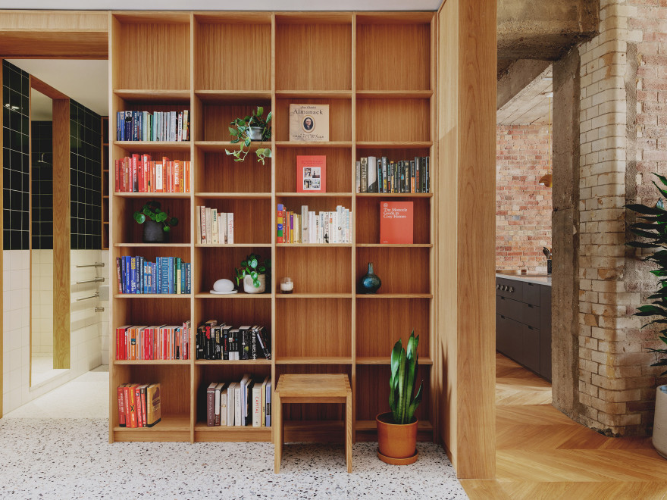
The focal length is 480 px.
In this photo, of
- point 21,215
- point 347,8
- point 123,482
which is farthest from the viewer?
point 21,215

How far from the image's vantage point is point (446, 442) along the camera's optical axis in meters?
3.04

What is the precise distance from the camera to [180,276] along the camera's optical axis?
323 cm

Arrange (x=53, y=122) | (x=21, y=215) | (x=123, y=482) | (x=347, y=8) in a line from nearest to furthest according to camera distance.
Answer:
(x=123, y=482) < (x=347, y=8) < (x=21, y=215) < (x=53, y=122)

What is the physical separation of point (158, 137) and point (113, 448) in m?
2.06

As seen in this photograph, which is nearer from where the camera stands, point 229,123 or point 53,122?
point 229,123

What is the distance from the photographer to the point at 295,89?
3421 mm

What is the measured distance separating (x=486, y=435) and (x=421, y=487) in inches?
18.6

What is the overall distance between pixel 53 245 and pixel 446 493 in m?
4.19

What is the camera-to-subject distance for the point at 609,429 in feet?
10.9

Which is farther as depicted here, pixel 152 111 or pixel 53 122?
pixel 53 122

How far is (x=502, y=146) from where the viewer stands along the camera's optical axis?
6.75m

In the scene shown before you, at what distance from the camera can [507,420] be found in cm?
368

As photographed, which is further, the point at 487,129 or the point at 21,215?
the point at 21,215

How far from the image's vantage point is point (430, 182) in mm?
3311

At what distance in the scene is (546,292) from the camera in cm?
454

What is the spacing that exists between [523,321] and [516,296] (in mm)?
290

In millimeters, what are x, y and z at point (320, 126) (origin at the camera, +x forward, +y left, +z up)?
(3364, 93, 867)

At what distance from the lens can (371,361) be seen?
3226 mm

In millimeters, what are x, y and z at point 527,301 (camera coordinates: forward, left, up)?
(4963, -1994, -532)

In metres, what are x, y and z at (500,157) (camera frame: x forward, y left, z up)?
(6.75, -2.33, 1.30)

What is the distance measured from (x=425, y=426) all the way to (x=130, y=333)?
2092mm

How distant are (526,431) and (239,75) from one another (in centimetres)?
325
